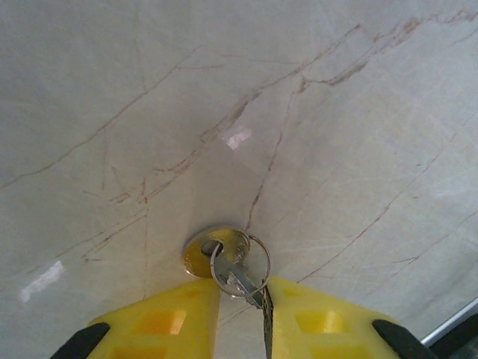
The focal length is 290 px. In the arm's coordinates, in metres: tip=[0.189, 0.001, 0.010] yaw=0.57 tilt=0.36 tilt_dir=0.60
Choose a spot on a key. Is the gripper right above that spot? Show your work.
Key: at (202, 255)
Spot straight below the gripper: (240, 291)
Error right in the image ≈ -0.011 m
Error up in the image ≈ 0.016 m
Image right, in the arm's axes = (cos(yaw), sin(yaw)) = (cos(0.57), sin(0.57)) = (0.842, 0.540)
Image up, in the arm's axes = (-sin(yaw), cos(yaw)) = (-0.540, 0.842)
Move = error right × image right + error up × image up = -0.011 × (0.842, 0.540) + 0.016 × (-0.540, 0.842) = (-0.018, 0.008) m
New position = tip + move = (0.189, 0.001) + (-0.018, 0.008) = (0.171, 0.009) m
Length of the move = √((-0.018)² + 0.008²) = 0.01970 m
Lined up (within 0.02 m)? 0.01970 < 0.02, so yes
